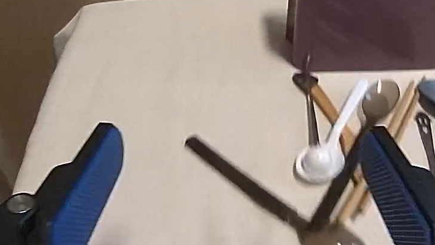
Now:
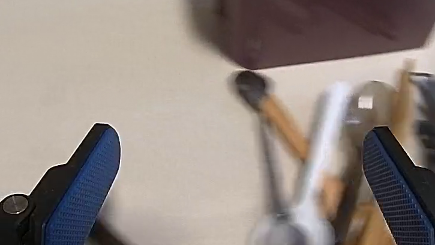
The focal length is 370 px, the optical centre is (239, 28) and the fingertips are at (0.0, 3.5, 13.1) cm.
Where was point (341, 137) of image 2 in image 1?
[358, 108]
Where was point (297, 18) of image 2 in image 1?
[339, 41]
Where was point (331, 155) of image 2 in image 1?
[351, 118]
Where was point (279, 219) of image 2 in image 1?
[314, 149]
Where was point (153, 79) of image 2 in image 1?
[239, 73]
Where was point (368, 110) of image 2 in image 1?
[378, 94]
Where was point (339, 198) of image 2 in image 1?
[352, 145]
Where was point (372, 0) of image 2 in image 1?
[393, 31]
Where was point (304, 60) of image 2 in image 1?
[343, 69]
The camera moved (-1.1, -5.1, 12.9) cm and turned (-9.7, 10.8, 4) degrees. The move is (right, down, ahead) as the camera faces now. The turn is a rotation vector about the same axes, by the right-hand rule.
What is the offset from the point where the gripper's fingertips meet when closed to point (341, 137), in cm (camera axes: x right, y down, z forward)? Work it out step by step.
In image 1: (358, 108)
Lens distortion: small
With the camera's turn undone = (358, 108) rotated by (9.7, -10.8, -4) degrees = (286, 37)
Parallax in y = 37 − 137 = -100 px
Pixels from centre = 37 − 28 = 9 px
Depth = (focal length × move down − pixels from centre × move ahead) / parallax = (370 × (-5.1) − 9 × 12.9) / (-100) = (-1887 − 116.1) / (-100) = -2003.1 / (-100) = 20.0 cm
Right of the camera ≈ 5.8 cm
Down from the camera ≈ 6.3 cm
Offset = (right, down, depth) − fingertips = (5.8, 6.3, 20.0) − (0.0, 3.5, 13.1) = (5.8, 2.8, 6.9) cm
Is that point where the fingertips would close? no
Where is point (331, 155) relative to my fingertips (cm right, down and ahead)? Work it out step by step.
In image 1: (351, 118)
Lens distortion: large, but it mostly cancels out here
With the camera's turn undone = (351, 118) rotated by (9.7, -10.8, -4) degrees = (280, 46)
Parallax in y = 46 − 155 = -109 px
Pixels from centre = 46 − 28 = 18 px
Depth = (focal length × move down − pixels from centre × move ahead) / parallax = (370 × (-5.1) − 18 × 12.9) / (-109) = (-1887 − 232.2) / (-109) = -2119.2 / (-109) = 19.4 cm
Right of the camera ≈ 5.1 cm
Down from the camera ≈ 7.1 cm
Offset = (right, down, depth) − fingertips = (5.1, 7.1, 19.4) − (0.0, 3.5, 13.1) = (5.1, 3.6, 6.3) cm
Is that point where the fingertips would close? no
